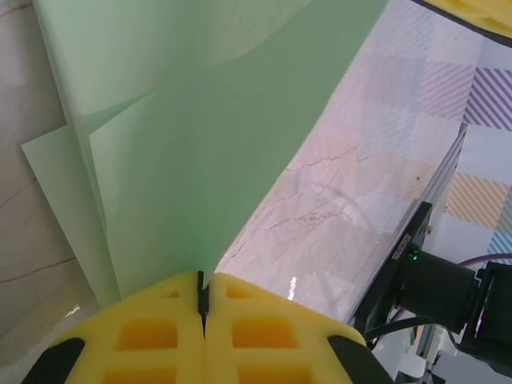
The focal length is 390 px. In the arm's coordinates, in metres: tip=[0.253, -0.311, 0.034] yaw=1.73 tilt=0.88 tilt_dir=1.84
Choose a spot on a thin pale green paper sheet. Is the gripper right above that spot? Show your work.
Thin pale green paper sheet: pixel (188, 161)
Spot straight below the gripper: (154, 266)
Gap right in the picture ≈ 0.002 m
Gap up in the picture ≈ 0.032 m
Picture right, in the arm's axes = (cos(yaw), sin(yaw)) = (cos(1.73), sin(1.73)) = (-0.159, 0.987)
Picture up, in the arm's axes = (-sin(yaw), cos(yaw)) = (-0.987, -0.159)
Move = gap right * picture right + gap up * picture up = 0.002 * (-0.159, 0.987) + 0.032 * (-0.987, -0.159) = (-0.032, -0.003) m
Target = tip + move = (0.253, -0.311) + (-0.032, -0.003) = (0.221, -0.314) m
Distance to move = sqrt((-0.032)^2 + (-0.003)^2) = 0.032 m
Lined up (within 0.02 m)? 0.032 >= 0.02, so no
